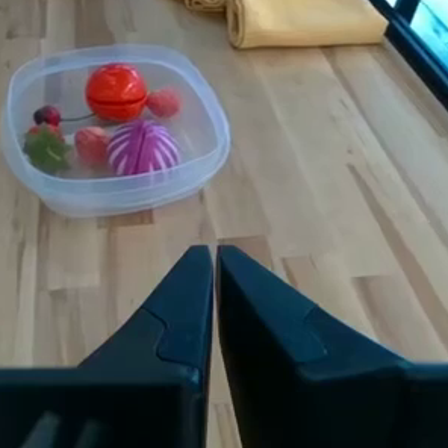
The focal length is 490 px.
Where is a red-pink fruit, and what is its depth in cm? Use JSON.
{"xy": [93, 140], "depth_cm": 39.9}
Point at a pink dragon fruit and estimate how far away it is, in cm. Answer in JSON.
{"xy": [143, 150], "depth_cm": 37.9}
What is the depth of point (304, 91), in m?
0.508
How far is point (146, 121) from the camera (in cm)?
39.6
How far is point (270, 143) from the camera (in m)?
0.447
